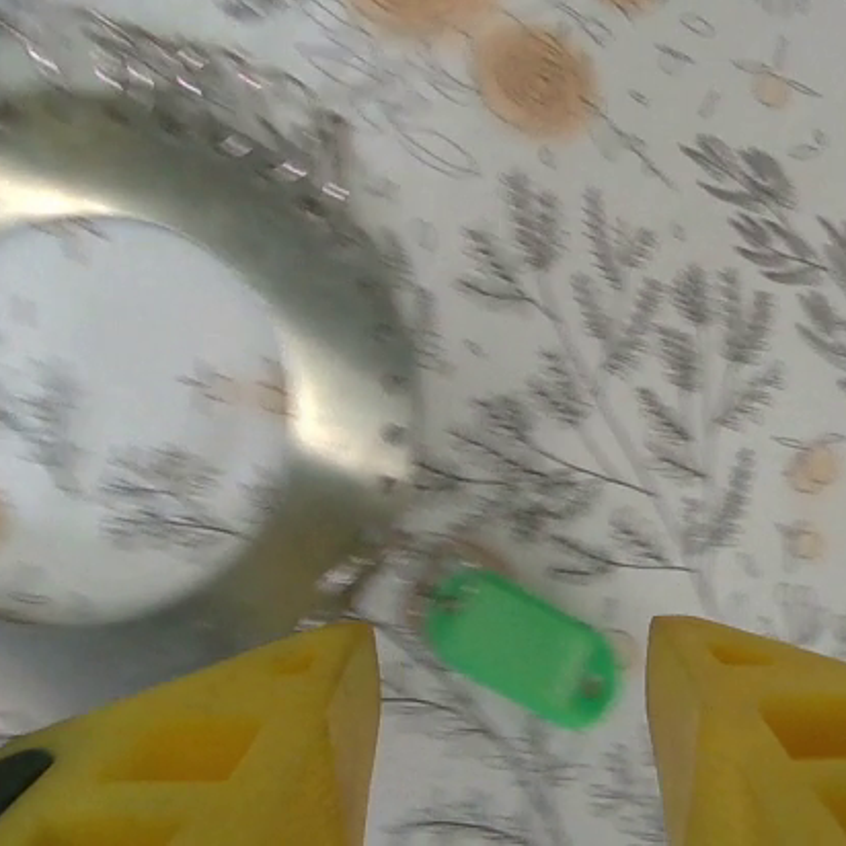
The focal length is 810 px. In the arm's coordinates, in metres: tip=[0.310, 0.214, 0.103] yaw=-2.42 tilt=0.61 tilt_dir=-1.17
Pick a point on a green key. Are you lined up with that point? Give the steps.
Green key: pixel (524, 649)
Where the gripper would land if it went straight down: (425, 568)
Error right in the picture ≈ 0.021 m
Error up in the picture ≈ -0.017 m
Picture right, in the arm's axes = (cos(yaw), sin(yaw)) = (cos(-2.42), sin(-2.42)) = (-0.751, -0.661)
Picture up, in the arm's axes = (-sin(yaw), cos(yaw)) = (0.661, -0.751)
Move = error right × picture right + error up × picture up = 0.021 × (-0.751, -0.661) + (-0.017) × (0.661, -0.751) = (-0.027, -0.001) m
New position = tip + move = (0.310, 0.214) + (-0.027, -0.001) = (0.283, 0.213) m
Length of the move = √((-0.027)² + (-0.001)²) = 0.027 m
Lined up (within 0.02 m)? 0.027 ≥ 0.02, so no
